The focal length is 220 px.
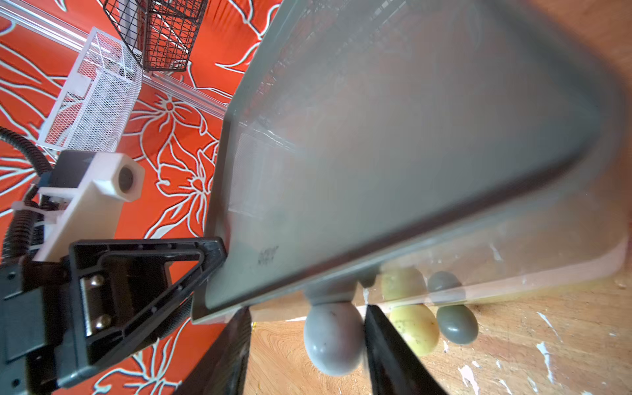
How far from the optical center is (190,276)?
0.492ft

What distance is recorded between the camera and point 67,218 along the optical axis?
0.449ft

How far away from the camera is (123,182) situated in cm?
16.7

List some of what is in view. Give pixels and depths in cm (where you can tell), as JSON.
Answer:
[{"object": "yellow knob", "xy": [414, 330]}, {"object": "grey-green knob", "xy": [456, 324], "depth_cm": 18.9}, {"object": "grey knob", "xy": [333, 336], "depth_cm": 8.9}]

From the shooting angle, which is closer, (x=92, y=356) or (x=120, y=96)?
(x=92, y=356)

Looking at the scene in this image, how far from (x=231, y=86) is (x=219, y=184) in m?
0.526

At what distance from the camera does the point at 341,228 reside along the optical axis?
0.265 ft

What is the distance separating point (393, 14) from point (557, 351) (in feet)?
0.789

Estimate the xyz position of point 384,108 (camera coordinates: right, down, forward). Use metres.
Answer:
(0.027, -0.029, 0.080)

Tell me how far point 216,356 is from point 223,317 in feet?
0.212

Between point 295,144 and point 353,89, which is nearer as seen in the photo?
point 353,89

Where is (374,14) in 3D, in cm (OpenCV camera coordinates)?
(3.1, -8.0, 10.6)

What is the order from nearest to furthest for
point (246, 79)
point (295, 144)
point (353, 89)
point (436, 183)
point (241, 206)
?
point (436, 183) → point (353, 89) → point (295, 144) → point (241, 206) → point (246, 79)

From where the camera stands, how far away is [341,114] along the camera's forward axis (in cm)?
9.8

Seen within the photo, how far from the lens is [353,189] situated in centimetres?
8.2

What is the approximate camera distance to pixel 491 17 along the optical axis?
0.067m

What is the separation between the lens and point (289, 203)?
0.113 m

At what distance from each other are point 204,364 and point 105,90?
67.2 cm
